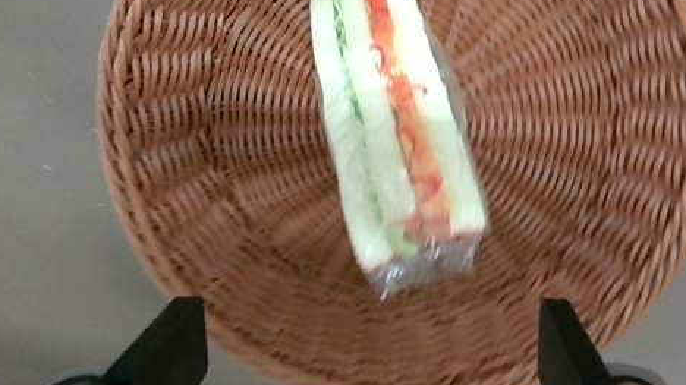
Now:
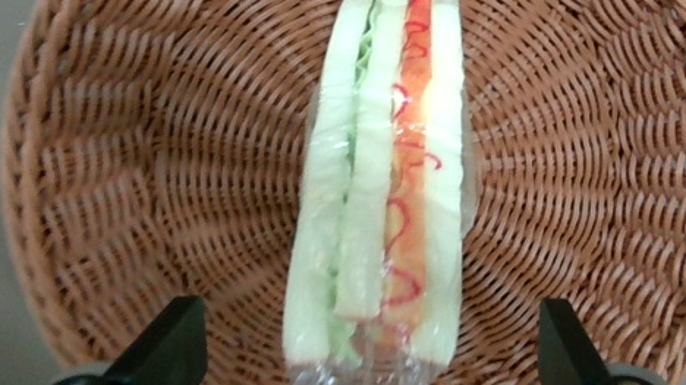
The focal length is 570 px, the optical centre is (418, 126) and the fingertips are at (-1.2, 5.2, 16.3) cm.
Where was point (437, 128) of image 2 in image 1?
[413, 64]
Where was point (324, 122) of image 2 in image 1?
[329, 96]
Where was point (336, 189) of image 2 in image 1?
[354, 139]
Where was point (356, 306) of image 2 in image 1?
[395, 211]
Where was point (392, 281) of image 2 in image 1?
[418, 187]
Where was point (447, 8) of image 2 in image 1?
out of view
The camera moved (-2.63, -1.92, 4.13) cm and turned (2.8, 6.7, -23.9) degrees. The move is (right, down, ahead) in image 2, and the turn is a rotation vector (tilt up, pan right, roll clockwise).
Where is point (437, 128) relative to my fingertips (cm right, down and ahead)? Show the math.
Match in image 1: (413, 64)
Lens distortion: small
Without the rotation = (413, 64) rotated by (-2.8, -6.7, 23.9) degrees = (368, 81)
Shift in x = 368 - 437 = -69 px
Pixels from centre = 368 - 418 = -50 px
Depth = (focal length * move right - pixels from centre * move ahead) / shift = (570 * (-2.63) - (-50) * 4.13) / (-69) = (-1499.1 - (-206.5)) / (-69) = -1292.6 / (-69) = 18.7 cm
Right of the camera = (x - centre x) * depth / focal length = (437 - 418) * 18.7 / 570 = 0.6 cm
Down from the camera = (y - centre y) * depth / focal length = (128 - 126) * 18.7 / 570 = 0.1 cm
From the fingertips = (right, down, depth) - fingertips = (0.6, 0.1, 18.7) - (-1.2, 5.2, 16.3) = (1.8, -5.1, 2.4) cm
Between the fingers? no
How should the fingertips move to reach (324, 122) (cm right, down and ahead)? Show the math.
Match in image 1: (329, 96)
Lens distortion: small
Without the rotation = (329, 96) rotated by (-2.8, -6.7, 23.9) degrees = (276, 75)
Shift in x = 276 - 324 = -48 px
Pixels from centre = 276 - 418 = -142 px
Depth = (focal length * move right - pixels from centre * move ahead) / shift = (570 * (-2.63) - (-142) * 4.13) / (-48) = (-1499.1 - (-586.46)) / (-48) = -912.64 / (-48) = 19.0 cm
Right of the camera = (x - centre x) * depth / focal length = (324 - 418) * 19.0 / 570 = -3.1 cm
Down from the camera = (y - centre y) * depth / focal length = (122 - 126) * 19.0 / 570 = -0.1 cm
From the fingertips = (right, down, depth) - fingertips = (-3.1, -0.1, 19.0) - (-1.2, 5.2, 16.3) = (-1.9, -5.3, 2.7) cm
Between the fingers? no
